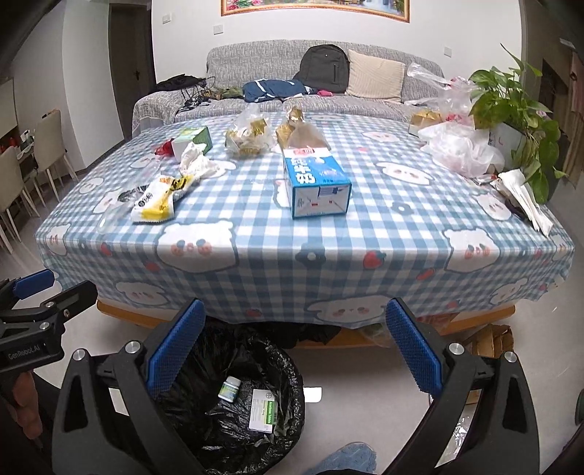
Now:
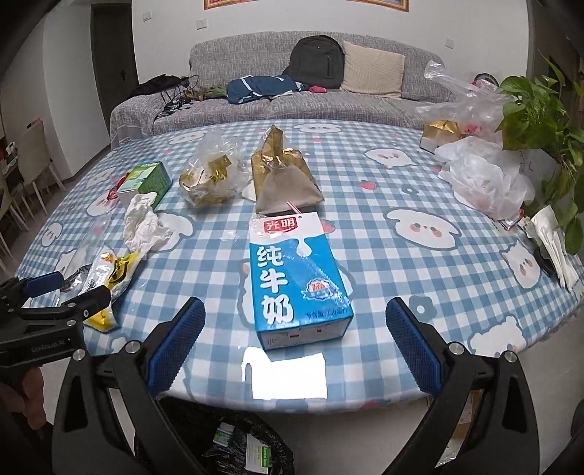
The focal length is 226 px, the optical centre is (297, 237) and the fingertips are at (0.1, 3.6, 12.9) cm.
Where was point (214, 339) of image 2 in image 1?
[256, 215]
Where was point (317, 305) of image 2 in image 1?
[329, 178]
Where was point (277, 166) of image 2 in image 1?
[300, 123]
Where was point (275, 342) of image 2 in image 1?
[302, 206]
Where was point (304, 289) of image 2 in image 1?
[321, 172]
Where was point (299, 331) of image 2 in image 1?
[318, 198]
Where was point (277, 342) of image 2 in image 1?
[303, 207]
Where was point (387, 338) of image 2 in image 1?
[378, 218]
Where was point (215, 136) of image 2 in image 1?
[254, 108]
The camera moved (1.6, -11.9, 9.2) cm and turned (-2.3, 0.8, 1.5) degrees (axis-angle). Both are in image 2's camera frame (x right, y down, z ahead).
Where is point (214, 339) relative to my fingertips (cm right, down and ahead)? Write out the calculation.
In image 1: (256, 215)
Lens distortion: too large to triangulate
Depth by eye ~ 16.3 cm
Right of the camera ~ -6.8 cm
Down from the camera ~ 8.3 cm
From the fingertips = (right, down, depth) - fingertips = (-6.8, 8.3, 16.3) - (0.1, 3.6, 12.9) = (-6.9, 4.7, 3.4) cm
Between the fingers? no
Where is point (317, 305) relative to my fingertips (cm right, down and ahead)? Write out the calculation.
In image 1: (329, 178)
Lens distortion: small
Corrected for the turn = (329, 178) rotated by (2.3, -0.8, -1.5) degrees = (324, 168)
Disparity in y = 168 - 305 = -137 px
Pixels from centre = 168 - 237 = -69 px
Depth = (focal length * move down - pixels from centre * move ahead) / disparity = (226 * (-11.9) - (-69) * 9.2) / (-137) = (-2689.4 - (-634.8)) / (-137) = -2054.6 / (-137) = 15.0 cm
Right of the camera = (x - centre x) * depth / focal length = (317 - 297) * 15.0 / 226 = 1.3 cm
Down from the camera = (y - centre y) * depth / focal length = (305 - 237) * 15.0 / 226 = 4.5 cm
From the fingertips = (right, down, depth) - fingertips = (1.3, 4.5, 15.0) - (0.1, 3.6, 12.9) = (1.2, 0.9, 2.1) cm
Between the fingers? no
